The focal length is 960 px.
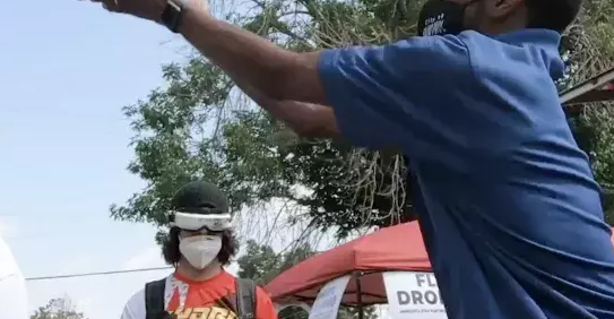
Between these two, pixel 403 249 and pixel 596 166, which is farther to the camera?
pixel 596 166

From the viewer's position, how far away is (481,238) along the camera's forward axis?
1.70m

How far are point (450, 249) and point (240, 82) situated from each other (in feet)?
1.68

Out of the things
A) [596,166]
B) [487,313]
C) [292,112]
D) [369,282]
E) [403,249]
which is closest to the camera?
[487,313]

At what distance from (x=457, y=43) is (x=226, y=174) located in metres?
13.9

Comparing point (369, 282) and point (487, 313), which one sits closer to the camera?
point (487, 313)

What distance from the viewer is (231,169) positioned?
50.9ft

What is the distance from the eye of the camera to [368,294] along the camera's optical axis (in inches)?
453

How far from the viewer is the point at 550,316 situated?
1.68 m

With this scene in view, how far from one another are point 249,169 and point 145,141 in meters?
2.21

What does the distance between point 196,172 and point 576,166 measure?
14389mm

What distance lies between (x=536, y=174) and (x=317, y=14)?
1435 cm

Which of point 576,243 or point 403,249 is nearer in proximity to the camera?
point 576,243

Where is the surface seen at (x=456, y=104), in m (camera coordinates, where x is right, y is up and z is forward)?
(0.26, 0.10, 1.69)

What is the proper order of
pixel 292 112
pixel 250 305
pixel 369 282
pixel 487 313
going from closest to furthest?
pixel 487 313, pixel 292 112, pixel 250 305, pixel 369 282

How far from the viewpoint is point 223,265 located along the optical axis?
3723mm

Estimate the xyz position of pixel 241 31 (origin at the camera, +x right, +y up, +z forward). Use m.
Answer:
(-0.13, 0.25, 1.83)

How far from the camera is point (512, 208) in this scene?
1686 millimetres

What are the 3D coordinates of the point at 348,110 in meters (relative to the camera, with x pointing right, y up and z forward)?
(0.07, 0.09, 1.72)

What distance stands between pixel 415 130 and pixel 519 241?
26 centimetres

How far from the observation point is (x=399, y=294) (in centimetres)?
729

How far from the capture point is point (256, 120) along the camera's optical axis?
15.4 metres

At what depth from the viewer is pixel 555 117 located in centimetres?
177
